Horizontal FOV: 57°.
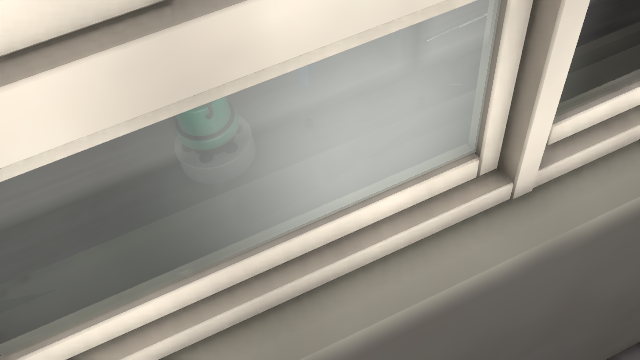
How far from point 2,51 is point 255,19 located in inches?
7.34

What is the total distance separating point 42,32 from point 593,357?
5.135ft

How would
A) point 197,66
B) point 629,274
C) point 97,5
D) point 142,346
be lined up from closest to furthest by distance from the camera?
point 97,5 → point 197,66 → point 142,346 → point 629,274

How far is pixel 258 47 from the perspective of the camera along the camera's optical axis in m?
0.484

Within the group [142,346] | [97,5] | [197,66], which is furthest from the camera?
[142,346]

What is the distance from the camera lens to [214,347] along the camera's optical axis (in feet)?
2.565

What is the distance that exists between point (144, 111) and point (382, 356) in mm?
562

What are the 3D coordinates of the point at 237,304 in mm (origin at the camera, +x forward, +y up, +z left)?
(773, -163, 108)

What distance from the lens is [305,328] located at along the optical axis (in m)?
0.785

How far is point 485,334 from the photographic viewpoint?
1017 millimetres

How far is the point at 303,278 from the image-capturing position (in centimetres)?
78.8

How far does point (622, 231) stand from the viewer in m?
0.935

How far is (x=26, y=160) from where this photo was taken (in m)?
0.506

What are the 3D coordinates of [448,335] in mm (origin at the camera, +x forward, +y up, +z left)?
(938, -247, -204)

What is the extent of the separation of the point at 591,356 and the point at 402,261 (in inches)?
38.62

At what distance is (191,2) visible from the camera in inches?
18.01

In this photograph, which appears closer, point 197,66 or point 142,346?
point 197,66

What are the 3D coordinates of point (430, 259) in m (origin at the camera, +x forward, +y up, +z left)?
(0.830, -0.112, -0.155)

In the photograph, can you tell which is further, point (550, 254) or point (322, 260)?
point (550, 254)

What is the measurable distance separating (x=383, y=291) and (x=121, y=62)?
49.7cm

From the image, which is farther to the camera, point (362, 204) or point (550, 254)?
point (550, 254)

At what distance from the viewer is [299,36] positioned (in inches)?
19.45

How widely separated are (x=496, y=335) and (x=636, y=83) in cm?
47.9
